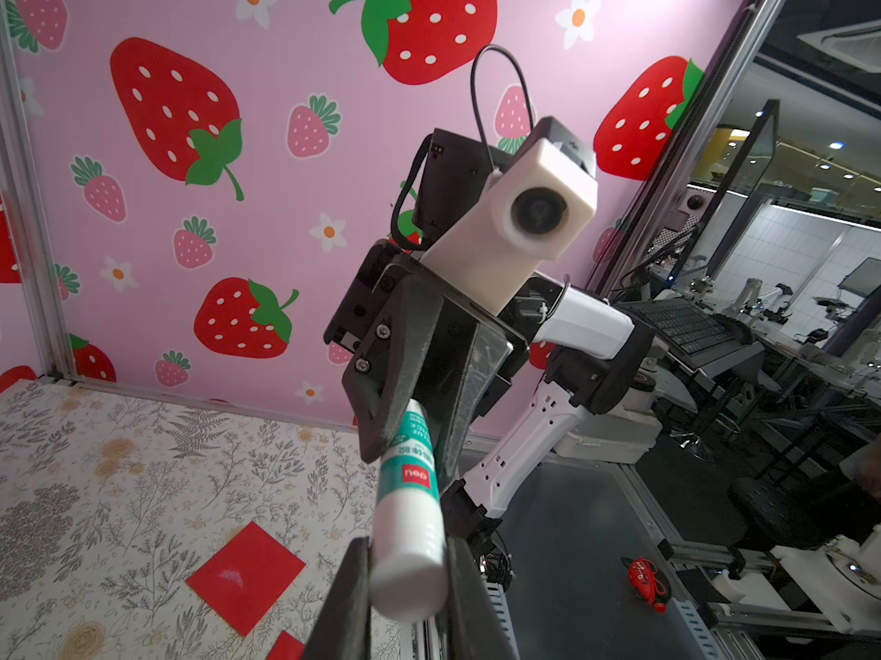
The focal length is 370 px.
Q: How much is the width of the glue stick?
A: Approximately 1.7 centimetres.
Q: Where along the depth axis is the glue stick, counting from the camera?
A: About 8.1 centimetres from the camera.
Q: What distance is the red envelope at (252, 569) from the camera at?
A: Its depth is about 50.6 centimetres.
